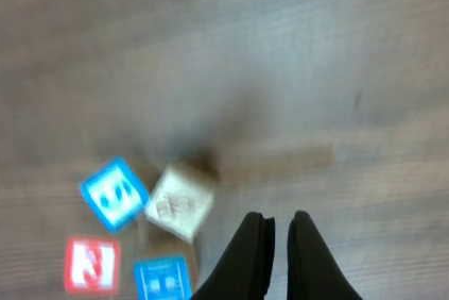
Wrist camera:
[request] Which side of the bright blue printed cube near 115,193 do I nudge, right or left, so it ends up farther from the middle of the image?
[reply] Right.
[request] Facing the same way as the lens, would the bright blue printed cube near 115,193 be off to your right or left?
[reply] Left.
